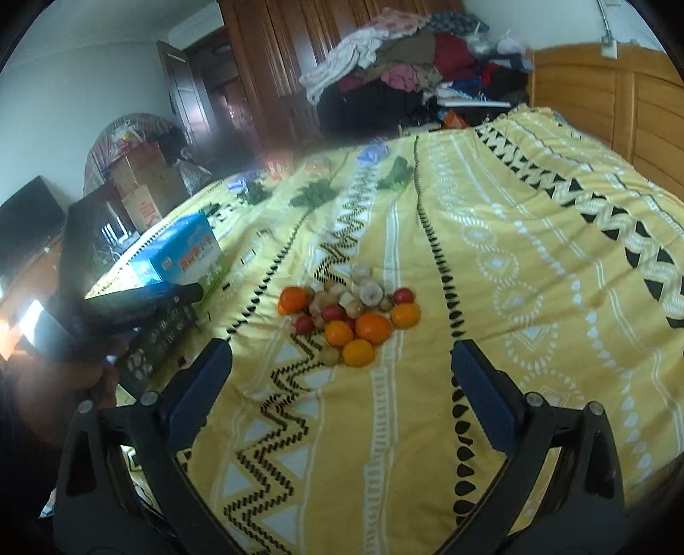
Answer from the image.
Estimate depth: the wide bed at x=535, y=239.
About 36.2 cm.
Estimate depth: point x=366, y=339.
About 32.1 cm.
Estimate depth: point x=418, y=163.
About 84.3 cm.
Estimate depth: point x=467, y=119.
About 110.5 cm.
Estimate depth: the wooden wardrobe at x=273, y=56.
About 153.4 cm.
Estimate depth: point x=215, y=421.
About 26.4 cm.
